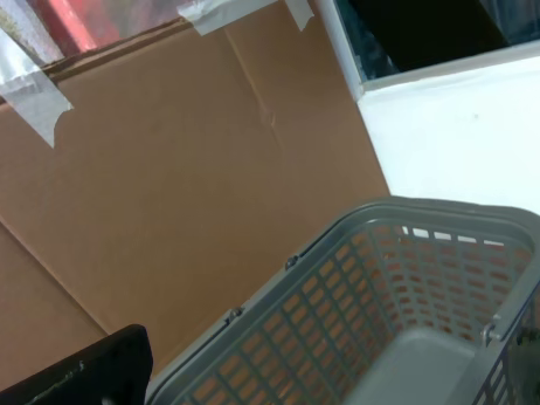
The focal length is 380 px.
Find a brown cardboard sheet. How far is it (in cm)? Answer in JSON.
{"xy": [209, 162], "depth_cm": 56.9}
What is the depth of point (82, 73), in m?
0.451
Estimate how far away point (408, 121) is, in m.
0.750
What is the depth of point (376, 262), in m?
0.589
